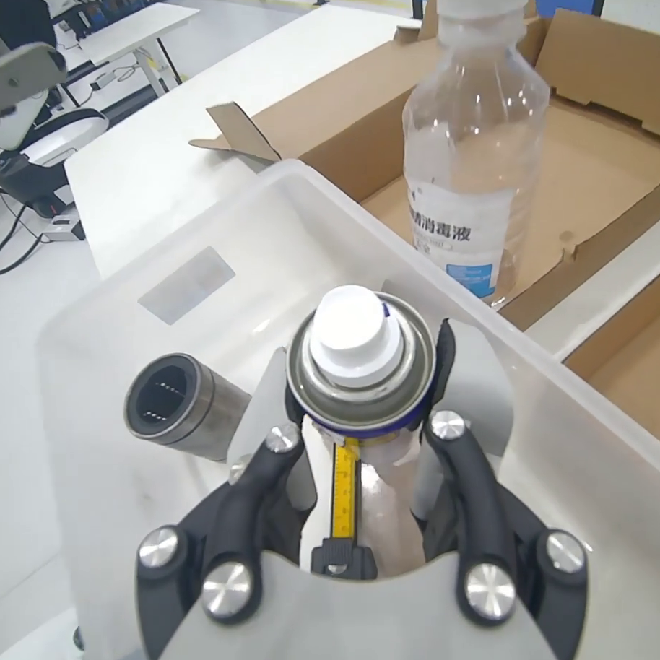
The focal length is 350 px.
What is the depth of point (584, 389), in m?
0.121
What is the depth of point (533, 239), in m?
0.271
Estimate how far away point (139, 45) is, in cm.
163.5
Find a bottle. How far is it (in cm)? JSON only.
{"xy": [474, 118], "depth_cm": 13.2}
